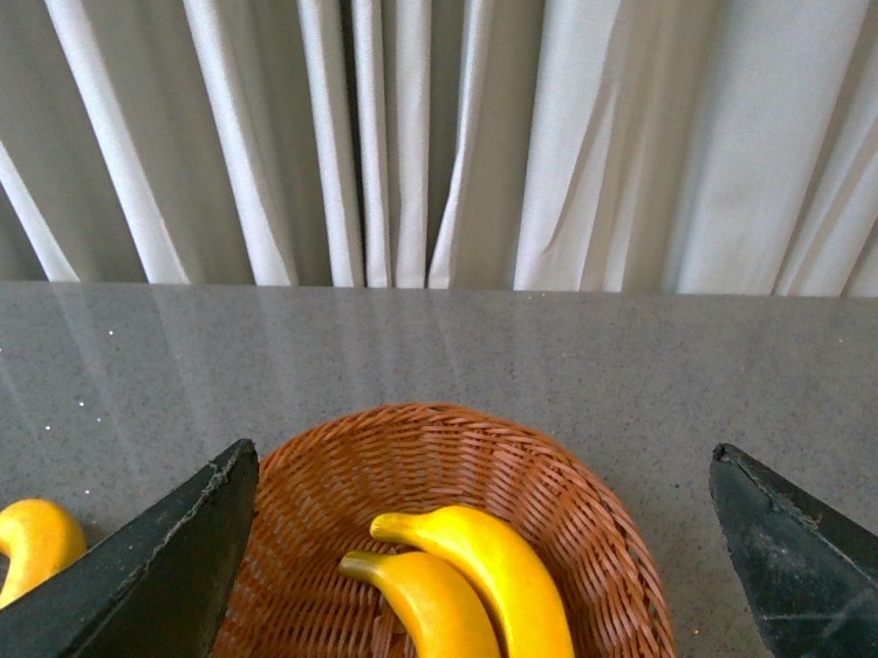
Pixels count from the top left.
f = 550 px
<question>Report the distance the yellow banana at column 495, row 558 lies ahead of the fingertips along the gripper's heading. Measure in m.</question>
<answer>Around 0.110 m to go.</answer>
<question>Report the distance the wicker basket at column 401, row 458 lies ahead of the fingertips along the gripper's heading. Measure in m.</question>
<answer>Around 0.198 m to go.</answer>
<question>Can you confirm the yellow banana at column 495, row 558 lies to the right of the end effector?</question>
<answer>Yes.</answer>
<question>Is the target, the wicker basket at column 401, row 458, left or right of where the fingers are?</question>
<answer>Confirmed: left.</answer>
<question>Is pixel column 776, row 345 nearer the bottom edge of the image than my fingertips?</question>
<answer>No.</answer>
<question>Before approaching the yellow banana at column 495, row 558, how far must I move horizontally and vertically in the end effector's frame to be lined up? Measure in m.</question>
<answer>The alignment correction needed for the yellow banana at column 495, row 558 in gripper coordinates is 0.021 m to the right and 0.171 m down.</answer>
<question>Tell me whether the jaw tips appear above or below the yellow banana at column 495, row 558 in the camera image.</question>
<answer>In the camera image, the jaw tips are above the yellow banana at column 495, row 558.</answer>
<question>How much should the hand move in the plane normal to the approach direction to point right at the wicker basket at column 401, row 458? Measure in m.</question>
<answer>It's 0.034 m to the left and 0.183 m down in the gripper's frame.</answer>
